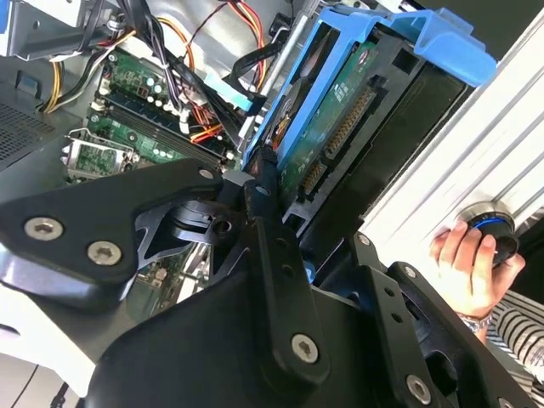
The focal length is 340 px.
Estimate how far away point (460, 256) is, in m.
0.409
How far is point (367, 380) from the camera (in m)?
0.071
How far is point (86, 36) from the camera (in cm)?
26.3
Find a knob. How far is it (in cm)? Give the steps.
Position in the image: (491, 218)
Edges: (475, 204), (513, 254)
Span in pixels = sqrt((513 - 475)^2 + (254 - 204)^2) = 63 px
Physical span: about 7.4 cm
Distance = focal length * physical span / span in pixels = 340 * 7.4 / 63 = 39.9 cm
